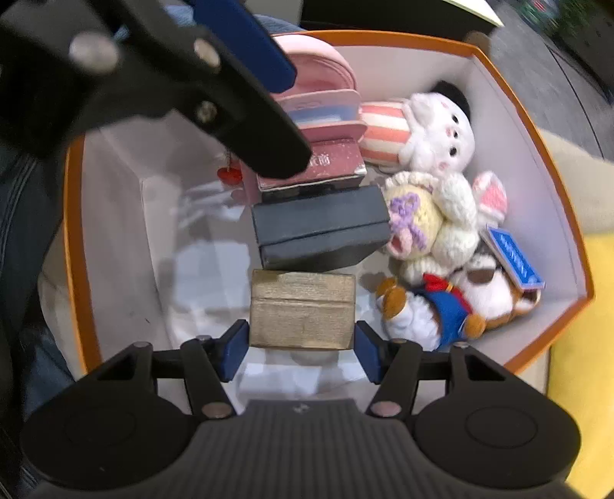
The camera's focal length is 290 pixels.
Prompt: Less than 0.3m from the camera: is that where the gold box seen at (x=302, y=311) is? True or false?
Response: True

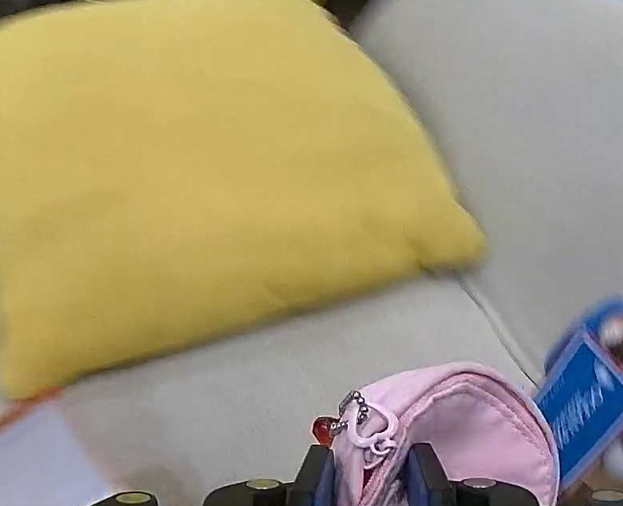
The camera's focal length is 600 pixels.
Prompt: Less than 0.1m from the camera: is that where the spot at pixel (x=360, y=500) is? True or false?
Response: False

